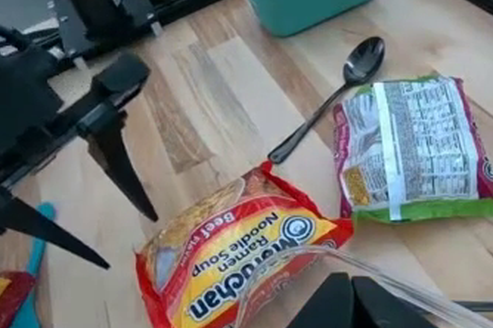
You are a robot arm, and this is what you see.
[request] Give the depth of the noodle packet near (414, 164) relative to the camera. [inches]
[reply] Around 13 in
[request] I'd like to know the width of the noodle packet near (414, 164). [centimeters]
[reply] Around 11 cm
